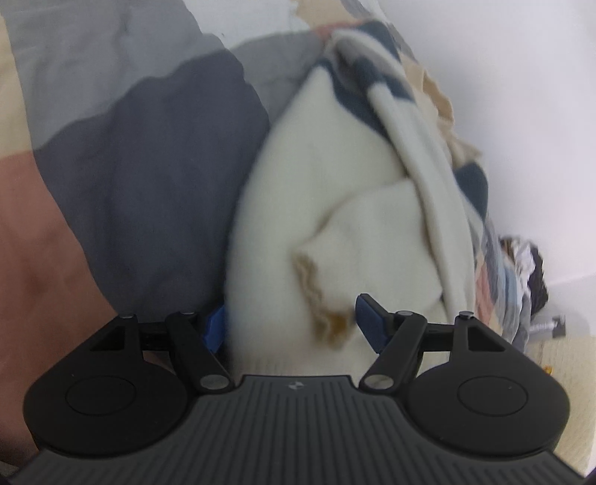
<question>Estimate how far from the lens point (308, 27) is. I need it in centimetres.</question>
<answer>roughly 28.2cm</answer>
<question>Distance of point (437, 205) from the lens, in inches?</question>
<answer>roughly 10.9in</answer>
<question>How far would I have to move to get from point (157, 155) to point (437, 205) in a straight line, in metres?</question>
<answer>roughly 0.265m</answer>
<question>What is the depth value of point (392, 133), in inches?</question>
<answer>roughly 11.0in</answer>
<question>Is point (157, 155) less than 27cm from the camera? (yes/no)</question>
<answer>yes</answer>
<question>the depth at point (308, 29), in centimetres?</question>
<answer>roughly 28.0cm</answer>
